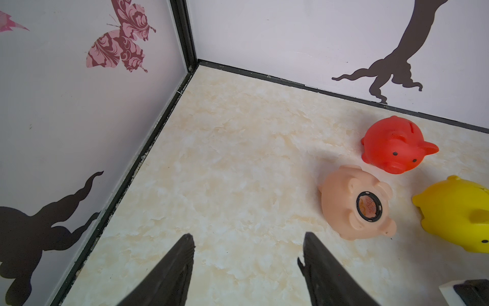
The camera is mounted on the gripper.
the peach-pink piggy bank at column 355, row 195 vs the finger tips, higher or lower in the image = higher
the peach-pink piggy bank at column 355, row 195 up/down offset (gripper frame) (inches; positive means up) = -4.1
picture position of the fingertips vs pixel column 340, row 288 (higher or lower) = higher
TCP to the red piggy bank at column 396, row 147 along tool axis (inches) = 9.6
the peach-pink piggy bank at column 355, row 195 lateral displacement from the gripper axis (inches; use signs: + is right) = 7.0
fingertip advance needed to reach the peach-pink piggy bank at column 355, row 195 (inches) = 6.0
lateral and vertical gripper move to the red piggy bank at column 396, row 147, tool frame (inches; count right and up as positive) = [11.9, -2.7]
